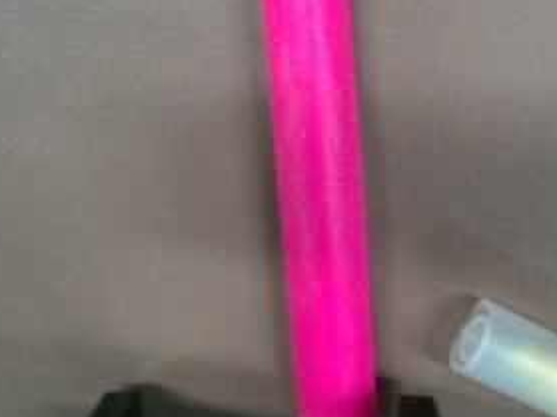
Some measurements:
The surface at (340, 386) appears at a camera distance of 14 cm.
The surface at (40, 382) appears at a camera distance of 16 cm.
The surface at (8, 270) appears at a camera distance of 16 cm.
The surface at (496, 24) appears at a camera distance of 14 cm.
The surface at (528, 70) appears at a camera distance of 14 cm.
The surface at (446, 106) appears at a camera distance of 14 cm.
